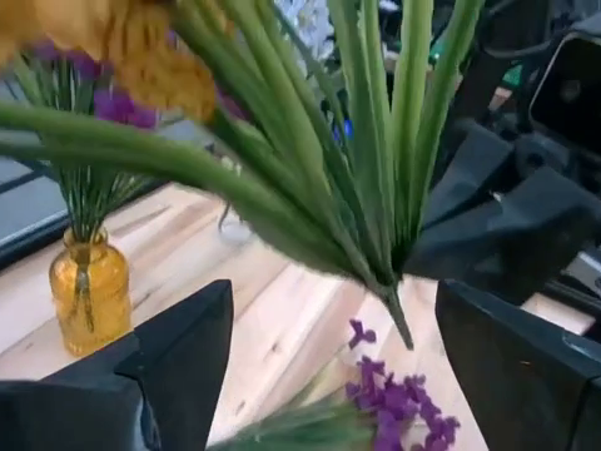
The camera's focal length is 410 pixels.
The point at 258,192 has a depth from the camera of 11.6 centimeters.
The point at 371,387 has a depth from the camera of 39.3 centimeters.
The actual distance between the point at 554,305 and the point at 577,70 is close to 53.9 centimeters.
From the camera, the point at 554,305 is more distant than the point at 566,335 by 52.8 centimeters.
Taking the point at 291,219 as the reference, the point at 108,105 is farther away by 12.5 centimeters.
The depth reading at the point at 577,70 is 16.9 centimeters.
